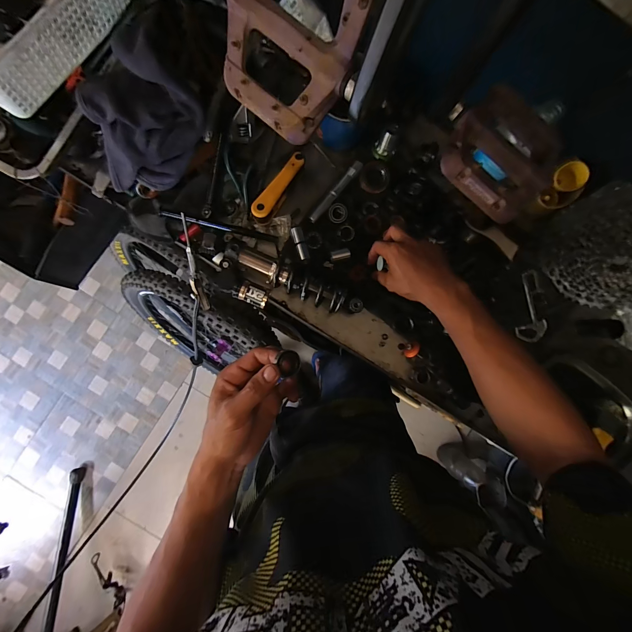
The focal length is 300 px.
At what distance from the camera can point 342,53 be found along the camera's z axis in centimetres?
18.9

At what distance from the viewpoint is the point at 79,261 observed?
0.696 metres

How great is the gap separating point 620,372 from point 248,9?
739 millimetres

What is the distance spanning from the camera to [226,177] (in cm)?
48.6

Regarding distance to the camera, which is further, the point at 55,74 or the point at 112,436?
the point at 112,436

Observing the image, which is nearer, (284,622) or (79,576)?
(284,622)

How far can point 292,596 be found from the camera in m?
0.211

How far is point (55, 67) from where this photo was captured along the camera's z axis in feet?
1.262

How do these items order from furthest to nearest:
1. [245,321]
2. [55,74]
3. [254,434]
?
[245,321] > [55,74] > [254,434]

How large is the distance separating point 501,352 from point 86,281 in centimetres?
151.7

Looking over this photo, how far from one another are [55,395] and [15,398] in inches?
6.15

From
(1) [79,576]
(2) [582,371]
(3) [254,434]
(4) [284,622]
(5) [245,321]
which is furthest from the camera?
(1) [79,576]

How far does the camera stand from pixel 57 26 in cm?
35.6

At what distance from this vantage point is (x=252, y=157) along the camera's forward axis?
51.5 centimetres

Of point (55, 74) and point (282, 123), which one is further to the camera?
point (55, 74)

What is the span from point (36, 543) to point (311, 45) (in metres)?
1.962

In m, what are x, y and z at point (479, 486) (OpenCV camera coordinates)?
(0.578, 0.601, 1.073)

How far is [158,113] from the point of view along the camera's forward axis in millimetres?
395

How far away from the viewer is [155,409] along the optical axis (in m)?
1.322

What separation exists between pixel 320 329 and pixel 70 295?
1318 mm

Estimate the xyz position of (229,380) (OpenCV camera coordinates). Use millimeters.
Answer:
(-92, 69, 325)

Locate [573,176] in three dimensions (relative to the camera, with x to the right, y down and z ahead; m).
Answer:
(0.398, -0.216, 0.471)

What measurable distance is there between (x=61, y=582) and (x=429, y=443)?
1.580 m
